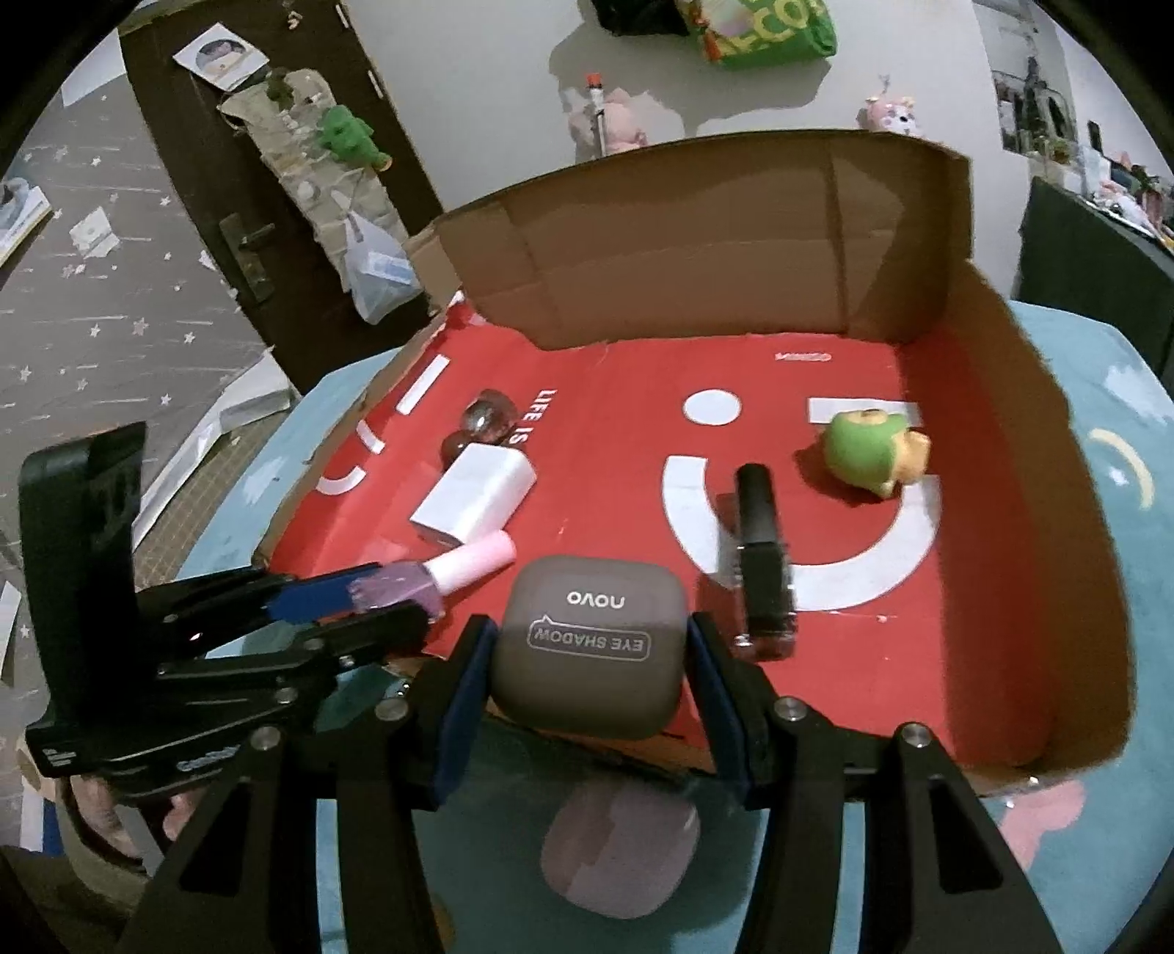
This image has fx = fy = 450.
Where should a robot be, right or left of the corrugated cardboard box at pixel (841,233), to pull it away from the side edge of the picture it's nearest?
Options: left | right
left
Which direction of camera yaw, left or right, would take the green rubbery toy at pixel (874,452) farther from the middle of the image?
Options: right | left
left
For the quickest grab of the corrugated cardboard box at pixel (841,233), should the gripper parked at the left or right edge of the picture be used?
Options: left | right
right
